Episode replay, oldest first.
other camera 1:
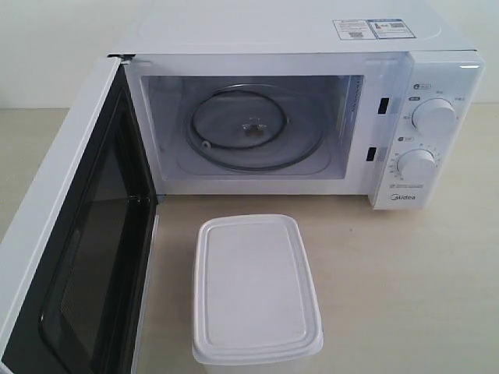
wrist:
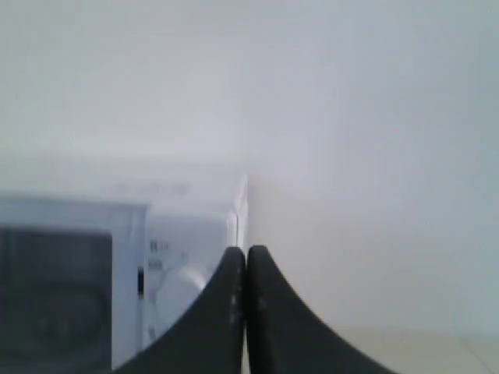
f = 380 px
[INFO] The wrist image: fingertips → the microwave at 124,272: 0.261 m
